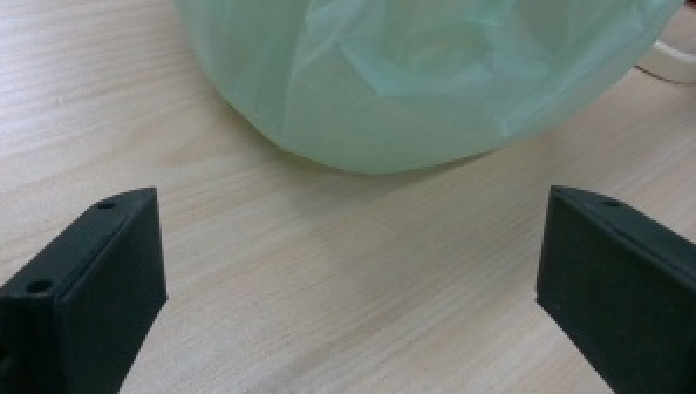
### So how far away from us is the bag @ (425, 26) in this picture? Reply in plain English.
In this image, the depth of the bag @ (425, 26) is roughly 13.8 centimeters.

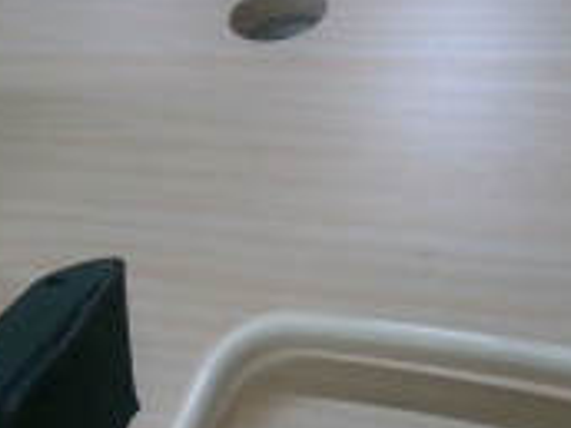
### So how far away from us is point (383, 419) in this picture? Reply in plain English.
In this image, the depth of point (383, 419) is roughly 21.0 centimeters.

